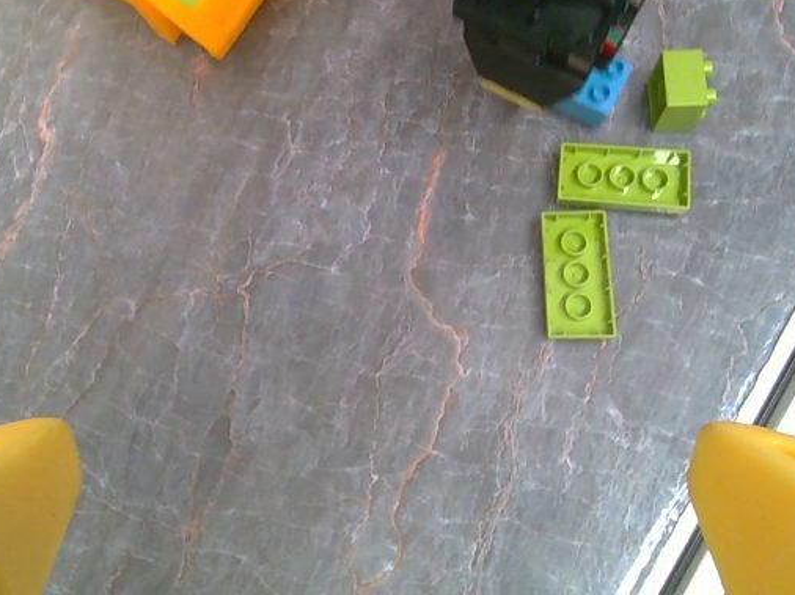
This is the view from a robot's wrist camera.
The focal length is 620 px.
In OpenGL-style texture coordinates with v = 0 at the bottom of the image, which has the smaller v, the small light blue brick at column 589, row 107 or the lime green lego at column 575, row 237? The lime green lego.
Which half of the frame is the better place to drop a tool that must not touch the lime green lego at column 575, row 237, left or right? Left.
